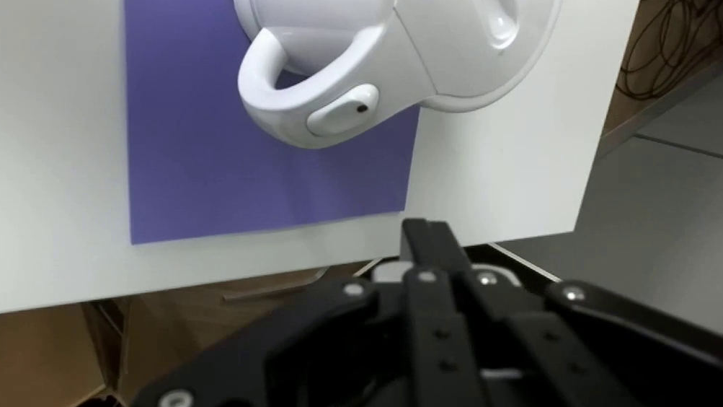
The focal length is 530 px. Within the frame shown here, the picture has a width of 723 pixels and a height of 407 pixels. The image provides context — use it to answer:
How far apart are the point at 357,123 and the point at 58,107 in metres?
0.207

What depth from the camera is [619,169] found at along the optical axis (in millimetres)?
1717

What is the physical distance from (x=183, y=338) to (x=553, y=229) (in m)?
0.953

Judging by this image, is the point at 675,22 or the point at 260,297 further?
the point at 675,22

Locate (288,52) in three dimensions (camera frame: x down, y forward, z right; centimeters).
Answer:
(-9.8, 34.1, -4.8)

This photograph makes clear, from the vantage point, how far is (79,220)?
1.192 feet

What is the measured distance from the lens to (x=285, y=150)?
17.04 inches

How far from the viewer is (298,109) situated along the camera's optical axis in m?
0.255

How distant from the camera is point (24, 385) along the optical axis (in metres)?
0.698

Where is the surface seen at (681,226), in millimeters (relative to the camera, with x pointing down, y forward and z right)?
(59, 1426, 830)

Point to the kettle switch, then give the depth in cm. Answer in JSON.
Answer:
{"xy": [342, 112], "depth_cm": 25.3}

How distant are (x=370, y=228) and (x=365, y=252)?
27mm

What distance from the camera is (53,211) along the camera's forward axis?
35.2 centimetres

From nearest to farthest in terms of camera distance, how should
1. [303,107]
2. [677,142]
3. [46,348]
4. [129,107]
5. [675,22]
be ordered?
[303,107] → [129,107] → [46,348] → [677,142] → [675,22]

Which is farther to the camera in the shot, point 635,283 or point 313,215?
point 635,283

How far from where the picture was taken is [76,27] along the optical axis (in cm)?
32.2

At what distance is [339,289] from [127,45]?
29.5 centimetres

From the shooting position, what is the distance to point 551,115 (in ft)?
1.956
